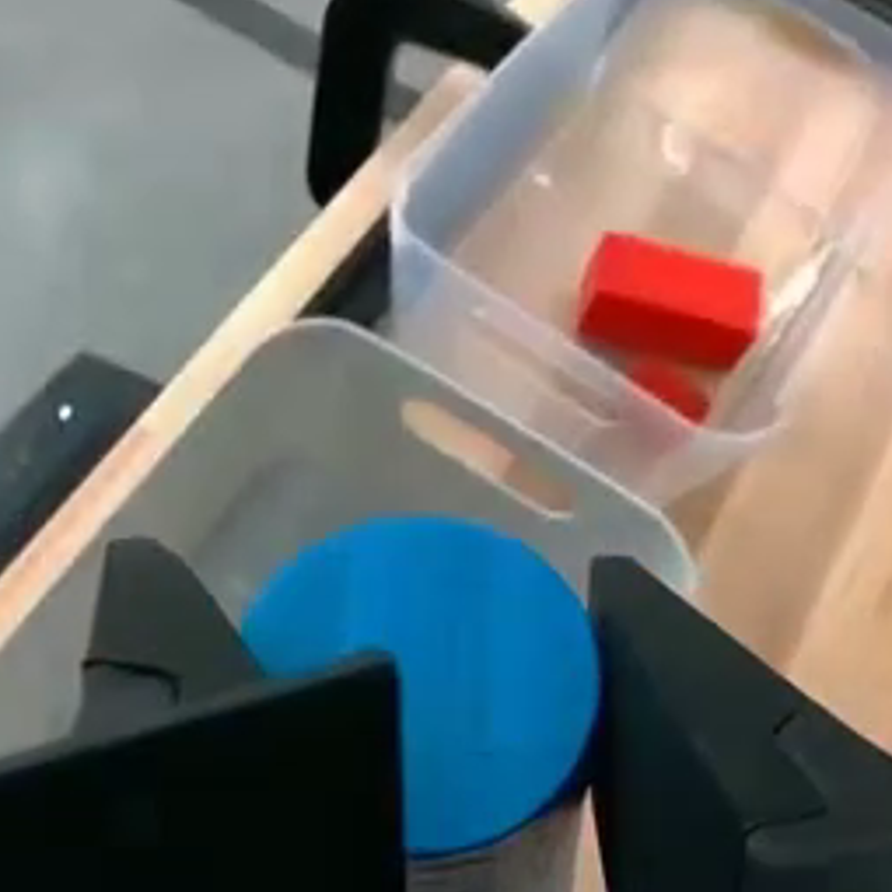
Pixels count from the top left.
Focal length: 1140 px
Query: Before I do anything, I need to know how wide the red block at pixel column 673, row 302 is.
Result: The real-world width of the red block at pixel column 673, row 302 is close to 3.9 cm.
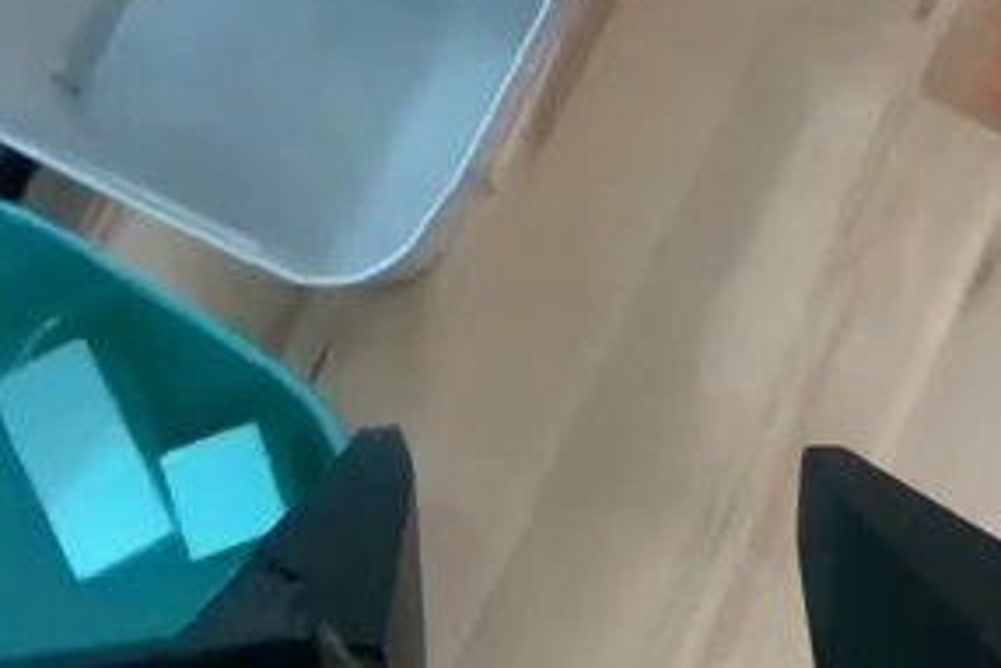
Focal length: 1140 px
Query: Before I do anything, I need to know how wide the teal block at pixel column 71, row 435 is.
Result: The real-world width of the teal block at pixel column 71, row 435 is close to 2.9 cm.
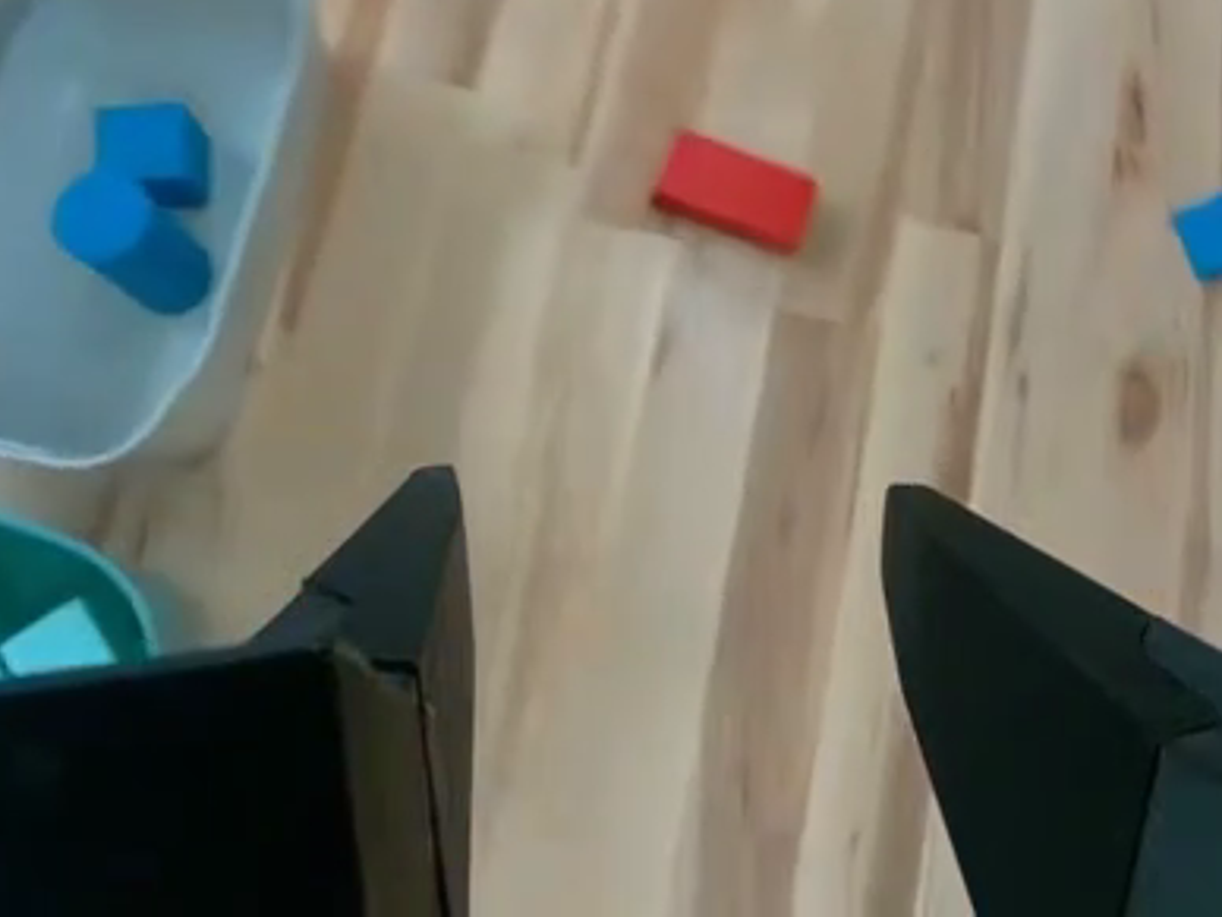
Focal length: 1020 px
Query: Before I do anything, I need to know how wide the blue round block at pixel column 118, row 234 is.
Result: The real-world width of the blue round block at pixel column 118, row 234 is close to 2.8 cm.
